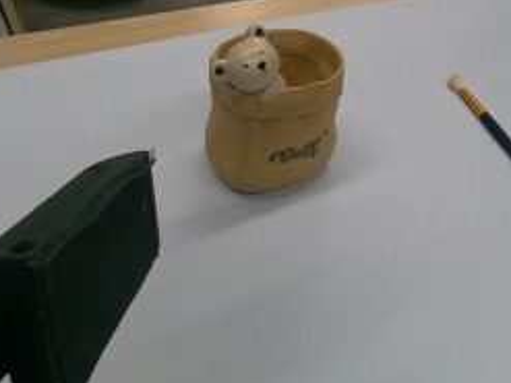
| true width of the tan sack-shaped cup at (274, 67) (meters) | 0.071 |
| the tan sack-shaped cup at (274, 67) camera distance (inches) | 8.7 |
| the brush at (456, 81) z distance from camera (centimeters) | 38.9 |
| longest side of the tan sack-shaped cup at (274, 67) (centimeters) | 10.0 |
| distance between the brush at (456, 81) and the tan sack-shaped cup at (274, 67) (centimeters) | 22.3 |
